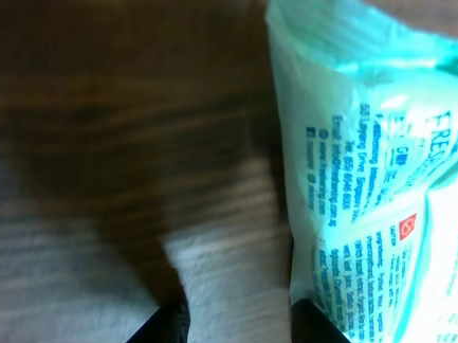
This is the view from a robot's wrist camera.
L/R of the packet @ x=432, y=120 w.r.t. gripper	right
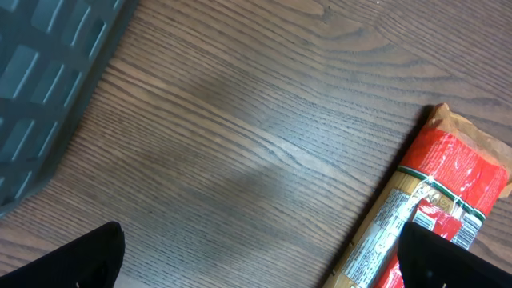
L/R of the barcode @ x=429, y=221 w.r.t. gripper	right
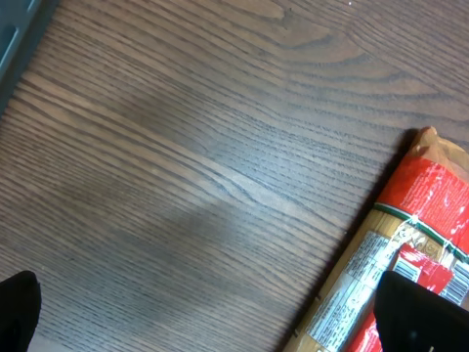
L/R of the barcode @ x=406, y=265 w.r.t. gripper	right
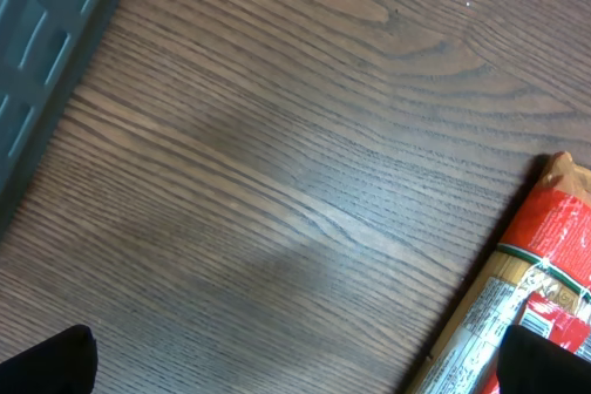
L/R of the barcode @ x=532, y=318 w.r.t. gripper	right
